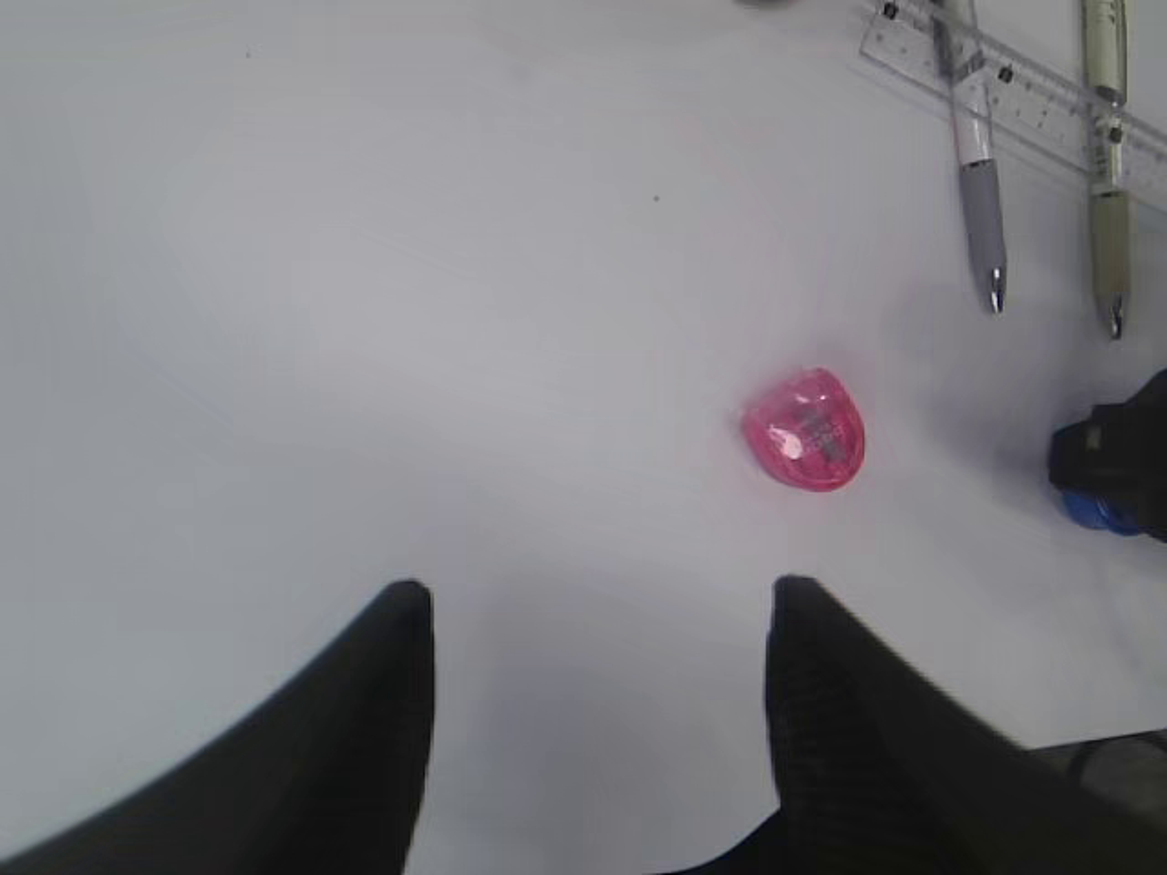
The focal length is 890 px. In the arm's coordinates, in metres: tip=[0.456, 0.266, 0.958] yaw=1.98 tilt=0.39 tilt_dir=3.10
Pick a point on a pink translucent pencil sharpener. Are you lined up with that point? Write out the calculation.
Pink translucent pencil sharpener: pixel (805, 423)
Going straight down, the gripper lands at: (496, 490)
Offset right in the image ≈ 0.107 m
Offset up in the image ≈ 0.023 m
Image right, in the arm's axes = (cos(yaw), sin(yaw)) = (cos(1.98), sin(1.98)) = (-0.398, 0.917)
Image up, in the arm's axes = (-sin(yaw), cos(yaw)) = (-0.917, -0.398)
Move = offset right × image right + offset up × image up = 0.107 × (-0.398, 0.917) + 0.023 × (-0.917, -0.398) = (-0.064, 0.089) m
New position = tip + move = (0.456, 0.266) + (-0.064, 0.089) = (0.392, 0.355) m
Length of the move = √((-0.064)² + 0.089²) = 0.110 m
Lined up (within 0.02 m)? 0.110 ≥ 0.02, so no
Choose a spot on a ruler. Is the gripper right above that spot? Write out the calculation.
Ruler: pixel (1040, 108)
Going straight down, the gripper lands at: (496, 490)
Offset right in the image ≈ 0.205 m
Offset up in the image ≈ 0.142 m
Image right, in the arm's axes = (cos(yaw), sin(yaw)) = (cos(1.98), sin(1.98)) = (-0.398, 0.917)
Image up, in the arm's axes = (-sin(yaw), cos(yaw)) = (-0.917, -0.398)
Move = offset right × image right + offset up × image up = 0.205 × (-0.398, 0.917) + 0.142 × (-0.917, -0.398) = (-0.212, 0.131) m
New position = tip + move = (0.456, 0.266) + (-0.212, 0.131) = (0.244, 0.397) m
Length of the move = √((-0.212)² + 0.131²) = 0.249 m
Lined up (within 0.02 m)? 0.249 ≥ 0.02, so no
